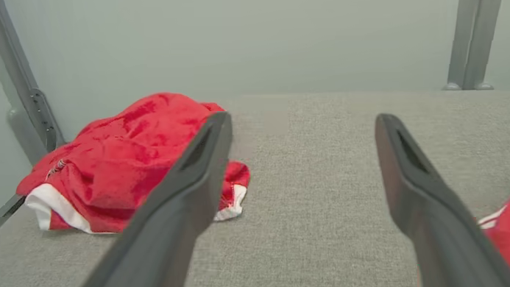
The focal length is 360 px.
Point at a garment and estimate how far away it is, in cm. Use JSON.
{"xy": [86, 188], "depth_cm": 27.6}
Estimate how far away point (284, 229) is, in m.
0.266
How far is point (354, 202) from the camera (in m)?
0.284
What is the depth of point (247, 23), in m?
0.732
